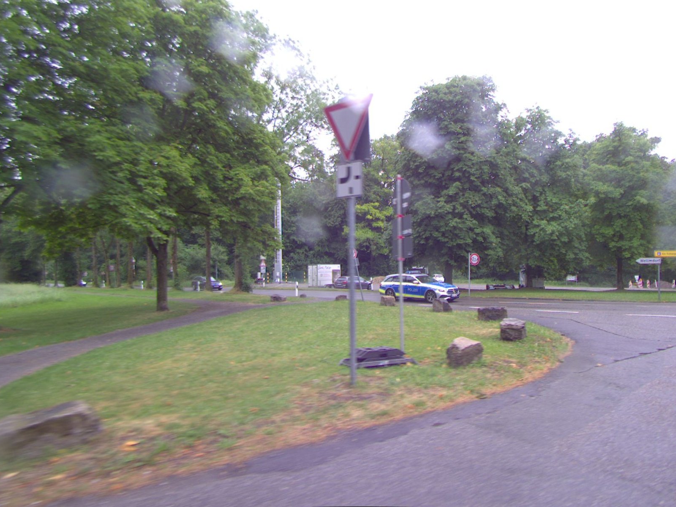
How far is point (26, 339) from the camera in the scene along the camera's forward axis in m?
11.0

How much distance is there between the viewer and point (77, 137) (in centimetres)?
1341

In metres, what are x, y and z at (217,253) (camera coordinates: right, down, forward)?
(-17.42, -0.04, 61.71)

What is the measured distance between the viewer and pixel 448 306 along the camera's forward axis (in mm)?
16268

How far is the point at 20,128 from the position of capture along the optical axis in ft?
41.2

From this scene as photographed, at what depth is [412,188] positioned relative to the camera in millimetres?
29643

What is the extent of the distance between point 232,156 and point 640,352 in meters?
18.3

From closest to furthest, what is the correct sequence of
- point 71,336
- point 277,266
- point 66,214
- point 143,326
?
1. point 71,336
2. point 143,326
3. point 66,214
4. point 277,266

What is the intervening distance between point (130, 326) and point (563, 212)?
2794 centimetres

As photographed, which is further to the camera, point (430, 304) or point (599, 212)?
point (599, 212)

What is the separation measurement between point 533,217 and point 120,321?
27661mm

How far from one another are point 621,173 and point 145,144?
105 ft

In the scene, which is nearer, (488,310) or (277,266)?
(488,310)

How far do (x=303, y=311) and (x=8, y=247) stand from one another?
9031 centimetres

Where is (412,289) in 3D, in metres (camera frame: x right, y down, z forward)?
(4.06, 1.85, 22.31)

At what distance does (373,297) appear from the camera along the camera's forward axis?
2167 cm

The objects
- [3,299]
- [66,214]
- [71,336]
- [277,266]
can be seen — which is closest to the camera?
[71,336]

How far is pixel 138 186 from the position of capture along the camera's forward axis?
1738 centimetres

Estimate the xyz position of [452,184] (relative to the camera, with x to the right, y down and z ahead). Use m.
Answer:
(7.77, -4.48, 27.78)

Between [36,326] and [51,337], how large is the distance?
9.34 ft

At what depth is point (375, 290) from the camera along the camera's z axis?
80.7 feet

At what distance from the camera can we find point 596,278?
7537 centimetres

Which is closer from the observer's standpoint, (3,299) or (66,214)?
(66,214)
